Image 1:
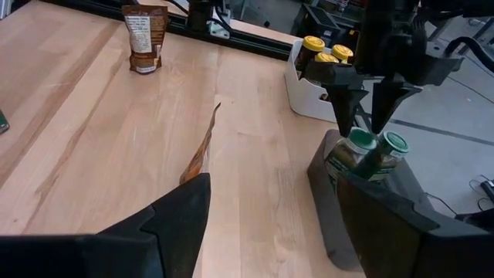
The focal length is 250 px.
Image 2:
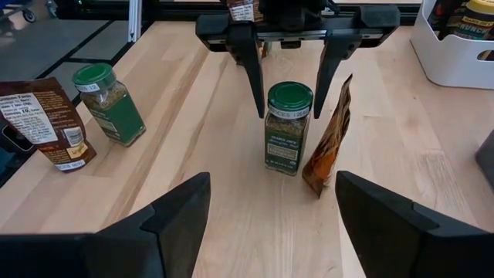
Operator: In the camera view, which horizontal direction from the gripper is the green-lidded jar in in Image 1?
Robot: right
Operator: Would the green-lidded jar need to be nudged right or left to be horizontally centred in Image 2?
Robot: right
